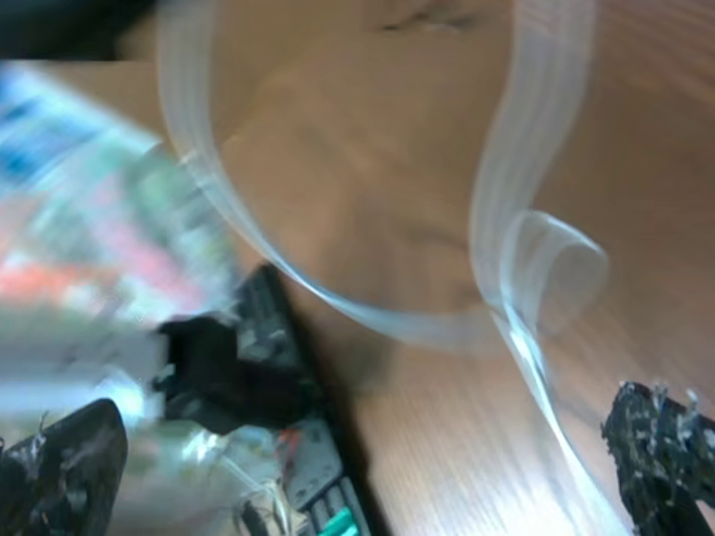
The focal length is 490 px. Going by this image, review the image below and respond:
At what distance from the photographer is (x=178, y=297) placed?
1070mm

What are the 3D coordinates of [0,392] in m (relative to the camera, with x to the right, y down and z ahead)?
(-0.240, 0.084, 0.320)

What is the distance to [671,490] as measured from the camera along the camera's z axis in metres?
0.08

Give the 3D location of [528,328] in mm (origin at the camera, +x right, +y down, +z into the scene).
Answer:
(130, 46, 368)

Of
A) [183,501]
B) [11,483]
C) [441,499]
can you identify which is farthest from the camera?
[183,501]

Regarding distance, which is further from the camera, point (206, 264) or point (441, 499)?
point (206, 264)

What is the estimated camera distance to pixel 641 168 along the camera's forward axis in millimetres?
354

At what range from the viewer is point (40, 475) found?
7.2cm

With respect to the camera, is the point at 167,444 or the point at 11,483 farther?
the point at 167,444

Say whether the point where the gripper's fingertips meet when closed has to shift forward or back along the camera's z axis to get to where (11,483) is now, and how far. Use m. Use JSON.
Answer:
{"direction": "back", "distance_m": 0.028}

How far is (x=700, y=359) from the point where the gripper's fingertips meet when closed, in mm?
283

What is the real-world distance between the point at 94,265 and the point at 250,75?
48.6 cm

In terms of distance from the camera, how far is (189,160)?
876 millimetres

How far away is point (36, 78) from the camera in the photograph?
2.334 ft

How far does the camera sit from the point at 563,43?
17.44 inches

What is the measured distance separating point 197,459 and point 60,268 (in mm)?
763

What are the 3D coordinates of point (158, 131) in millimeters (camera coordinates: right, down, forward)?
(-342, -235, 824)

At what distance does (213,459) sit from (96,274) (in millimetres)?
755

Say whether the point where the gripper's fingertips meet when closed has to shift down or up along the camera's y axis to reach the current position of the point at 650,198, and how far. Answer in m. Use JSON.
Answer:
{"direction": "up", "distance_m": 0.083}

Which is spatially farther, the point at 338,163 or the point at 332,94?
the point at 332,94

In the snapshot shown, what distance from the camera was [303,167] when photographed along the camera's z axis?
672 millimetres

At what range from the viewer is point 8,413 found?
32.0 centimetres

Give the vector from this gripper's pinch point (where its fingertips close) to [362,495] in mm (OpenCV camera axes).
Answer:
(5, 155, 308)

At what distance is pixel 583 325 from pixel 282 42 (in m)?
0.69

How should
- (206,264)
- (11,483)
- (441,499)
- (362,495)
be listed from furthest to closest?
(206,264), (362,495), (441,499), (11,483)

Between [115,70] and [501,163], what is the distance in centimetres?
62.7

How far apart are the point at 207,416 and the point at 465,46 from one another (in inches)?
18.06
